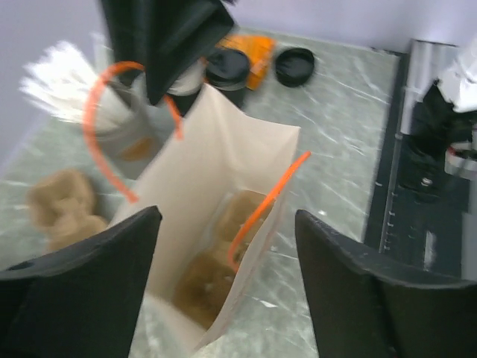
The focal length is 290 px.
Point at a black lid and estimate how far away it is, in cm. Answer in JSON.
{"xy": [227, 68], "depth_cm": 51.5}
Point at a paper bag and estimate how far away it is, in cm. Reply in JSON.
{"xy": [181, 189], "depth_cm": 33.4}
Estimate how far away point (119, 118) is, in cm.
44.5
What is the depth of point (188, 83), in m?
0.512
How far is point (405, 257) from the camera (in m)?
0.466
